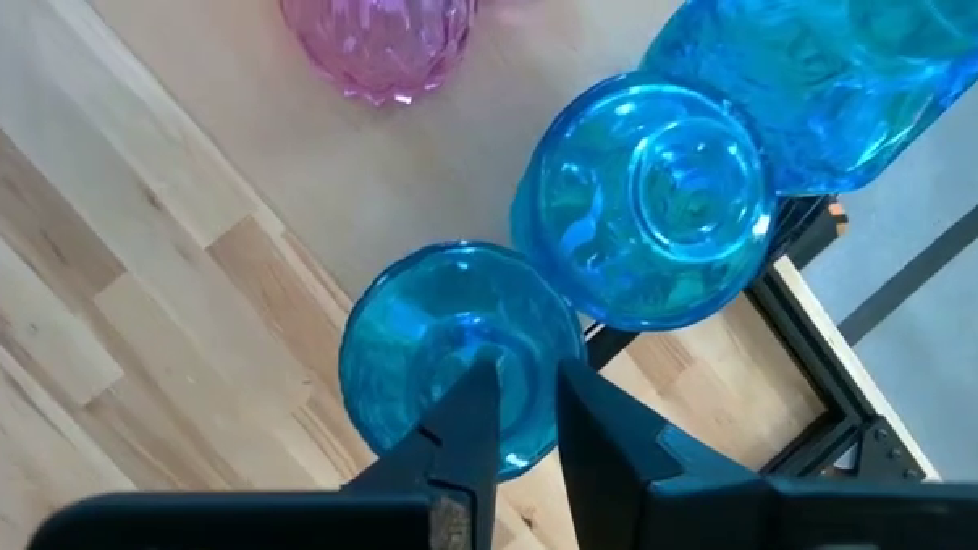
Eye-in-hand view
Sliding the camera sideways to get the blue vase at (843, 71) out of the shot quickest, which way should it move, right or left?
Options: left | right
left

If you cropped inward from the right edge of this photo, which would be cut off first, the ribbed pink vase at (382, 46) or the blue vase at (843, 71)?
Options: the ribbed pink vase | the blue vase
the blue vase

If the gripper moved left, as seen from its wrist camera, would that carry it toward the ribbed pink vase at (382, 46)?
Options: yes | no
yes

